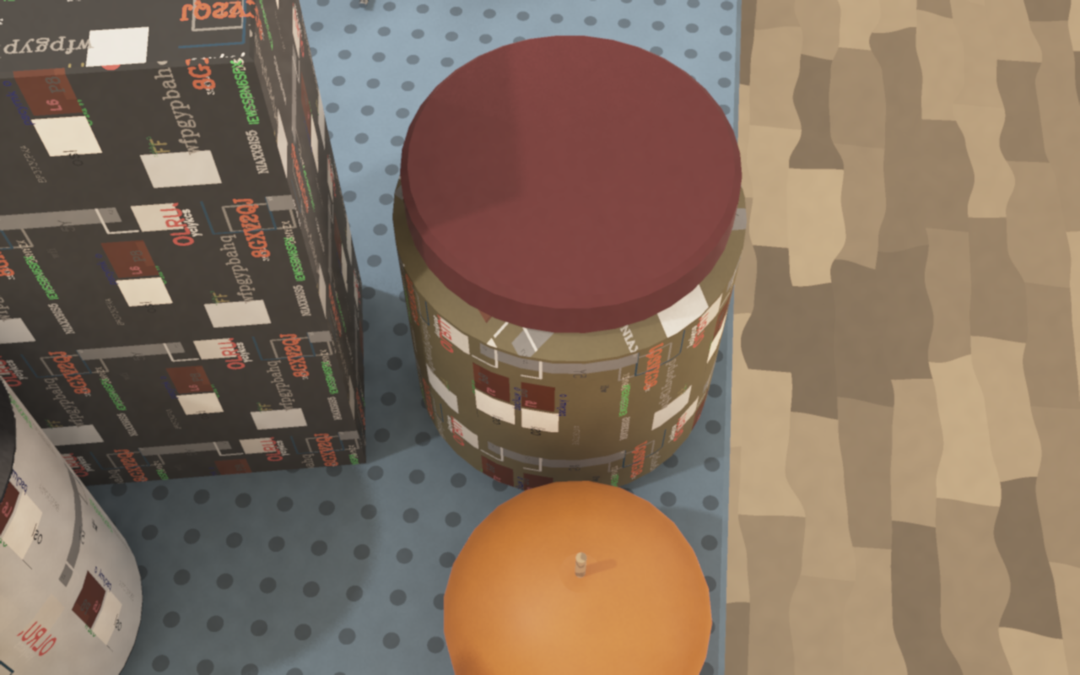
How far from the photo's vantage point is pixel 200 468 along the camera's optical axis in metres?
0.379

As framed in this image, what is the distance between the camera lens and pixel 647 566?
30.8 centimetres

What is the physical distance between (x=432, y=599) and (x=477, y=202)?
0.124 meters

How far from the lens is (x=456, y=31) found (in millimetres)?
474

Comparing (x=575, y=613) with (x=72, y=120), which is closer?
(x=72, y=120)

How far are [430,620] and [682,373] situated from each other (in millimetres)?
102

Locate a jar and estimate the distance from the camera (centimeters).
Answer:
(568, 257), 29.7 centimeters

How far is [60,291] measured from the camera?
293 millimetres

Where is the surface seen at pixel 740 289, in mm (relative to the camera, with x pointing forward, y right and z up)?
(1358, 210, 50)

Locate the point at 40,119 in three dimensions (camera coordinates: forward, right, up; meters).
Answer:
(0.243, -0.094, 0.041)

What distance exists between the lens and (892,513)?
1.232m

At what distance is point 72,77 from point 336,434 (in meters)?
0.156

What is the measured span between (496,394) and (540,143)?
64mm

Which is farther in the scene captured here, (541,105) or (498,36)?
(498,36)

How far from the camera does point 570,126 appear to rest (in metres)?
0.316

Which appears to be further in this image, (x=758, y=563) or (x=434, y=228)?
(x=758, y=563)

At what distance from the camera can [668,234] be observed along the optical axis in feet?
0.983

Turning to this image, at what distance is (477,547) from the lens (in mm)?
319
